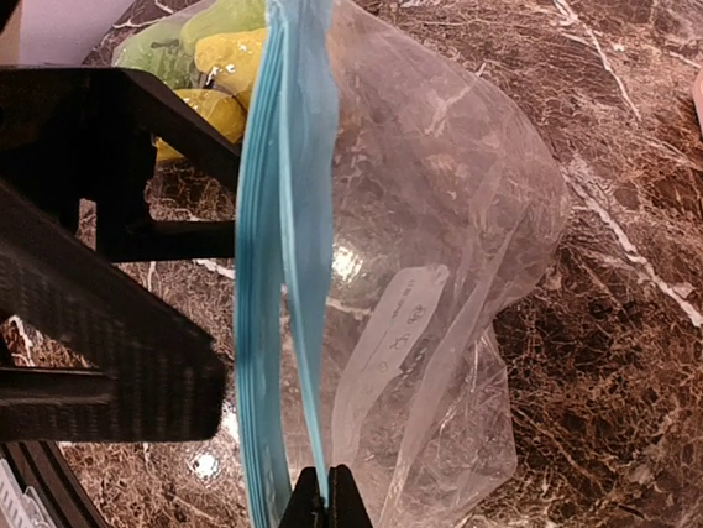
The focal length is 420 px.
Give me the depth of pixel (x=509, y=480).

It's about 177 mm away.

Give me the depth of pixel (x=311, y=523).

It's about 68 mm away.

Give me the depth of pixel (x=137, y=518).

It's about 223 mm away.

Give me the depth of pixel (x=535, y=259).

It's about 205 mm away.

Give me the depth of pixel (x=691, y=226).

It's about 183 mm away.

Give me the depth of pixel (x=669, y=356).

It's about 170 mm away.

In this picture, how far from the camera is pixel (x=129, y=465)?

I'd say 236 mm.

